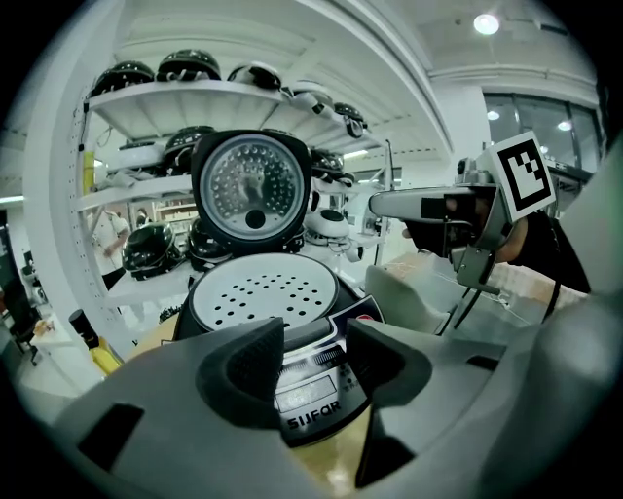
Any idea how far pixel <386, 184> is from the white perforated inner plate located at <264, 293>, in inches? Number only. 53.0
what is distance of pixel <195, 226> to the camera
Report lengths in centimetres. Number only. 62.2
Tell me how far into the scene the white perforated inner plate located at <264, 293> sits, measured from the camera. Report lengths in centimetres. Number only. 26.6
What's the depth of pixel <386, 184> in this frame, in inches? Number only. 46.6
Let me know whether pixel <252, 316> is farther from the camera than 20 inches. No
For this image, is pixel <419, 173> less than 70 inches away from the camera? No
